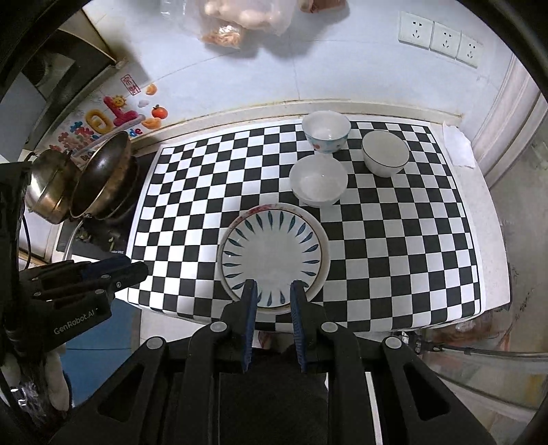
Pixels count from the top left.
Give a pixel on the checkered mat, and its distance along the optical axis in inches. Answer: (393,240), 14 in
What is the direct line distance between the spot at (207,307) and the spot at (220,284)? [inches] A rough figure will do. Answer: 2 in
What's the range from the camera to the dark wok at pixel (103,174)? [inches] A rough figure will do. Answer: Close to 22 in.
